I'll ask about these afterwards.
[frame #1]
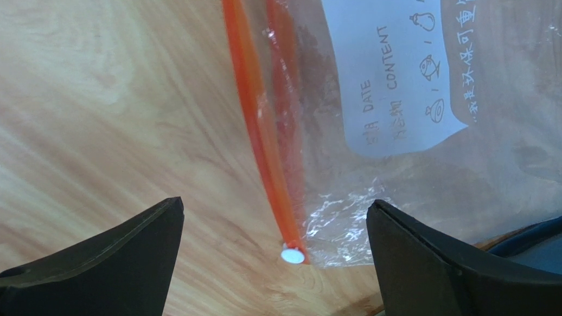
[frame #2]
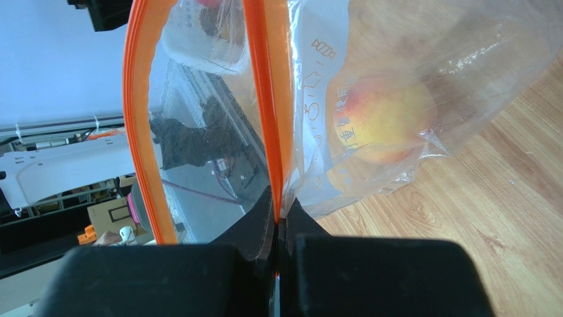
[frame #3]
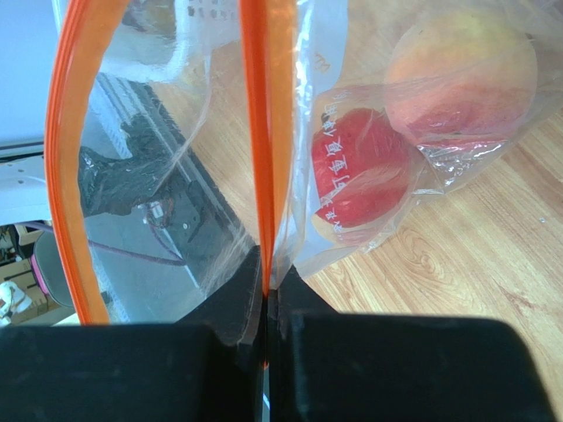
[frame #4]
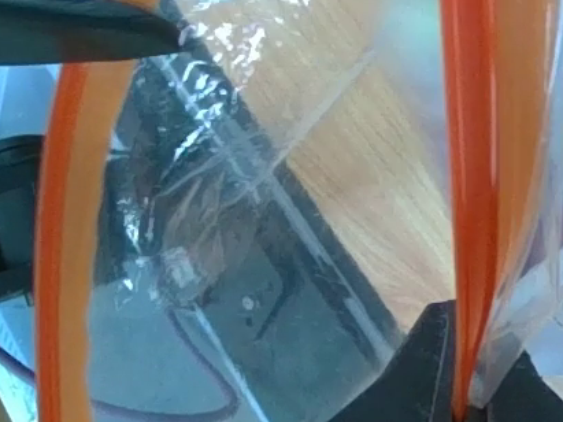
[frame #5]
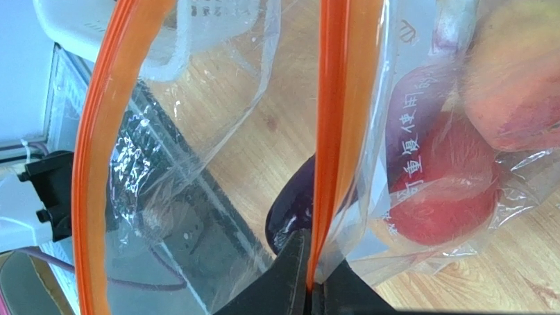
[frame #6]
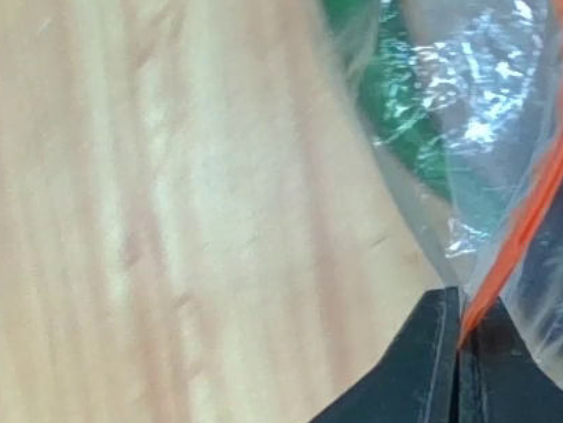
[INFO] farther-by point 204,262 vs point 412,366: 21cm.
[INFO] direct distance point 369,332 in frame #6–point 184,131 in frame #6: 10cm.
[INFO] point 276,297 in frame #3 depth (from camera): 10cm.
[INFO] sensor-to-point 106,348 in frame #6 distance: 33cm.
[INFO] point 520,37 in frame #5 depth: 22cm.
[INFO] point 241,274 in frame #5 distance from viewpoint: 51cm.
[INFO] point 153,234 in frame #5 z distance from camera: 61cm.
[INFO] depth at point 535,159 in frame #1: 25cm.
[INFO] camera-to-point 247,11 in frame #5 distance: 39cm.
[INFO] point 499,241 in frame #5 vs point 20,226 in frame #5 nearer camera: Point 499,241 in frame #5.
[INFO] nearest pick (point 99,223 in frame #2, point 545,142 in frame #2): Point 545,142 in frame #2.
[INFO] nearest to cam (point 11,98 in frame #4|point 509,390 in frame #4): Point 509,390 in frame #4.
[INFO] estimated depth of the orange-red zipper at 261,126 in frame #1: 17cm.
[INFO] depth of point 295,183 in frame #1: 21cm.
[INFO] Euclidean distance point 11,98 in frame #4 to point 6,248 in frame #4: 34cm.
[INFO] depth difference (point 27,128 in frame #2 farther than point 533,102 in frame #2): 44cm.
